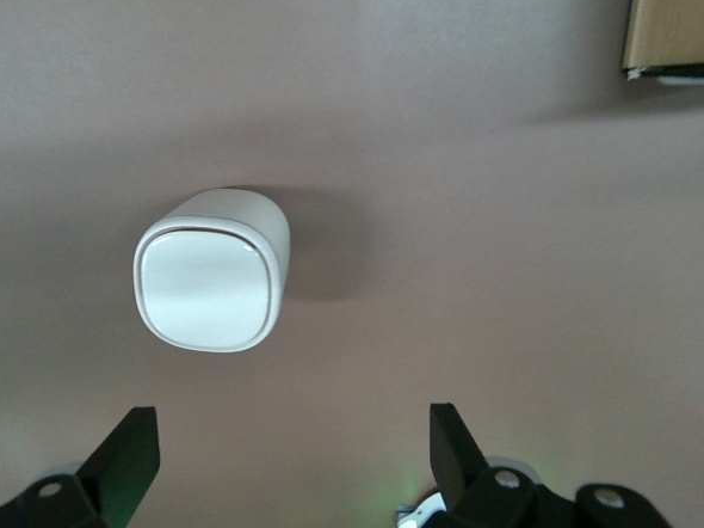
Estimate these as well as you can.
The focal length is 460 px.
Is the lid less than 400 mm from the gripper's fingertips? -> yes
